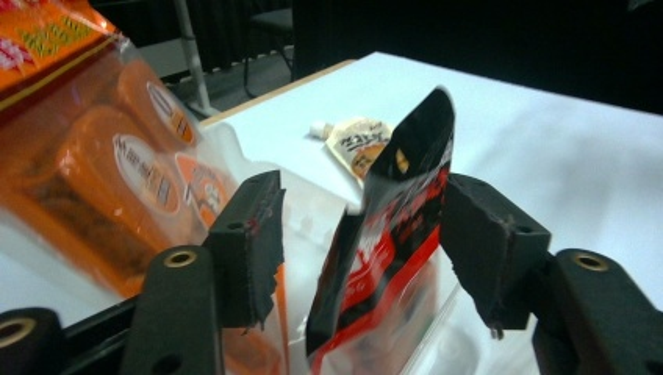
[INFO] proximity winner pixel [616, 278] vs pixel [235, 21]: pixel [616, 278]
[INFO] pixel [277, 46] observed depth: 100.6 inches
[INFO] pixel [444, 41] behind pixel [346, 130] (depth): 32.0 inches
[INFO] depth at pixel [218, 127]: 10.2 inches
[INFO] pixel [49, 161] distance to camera: 3.8 inches
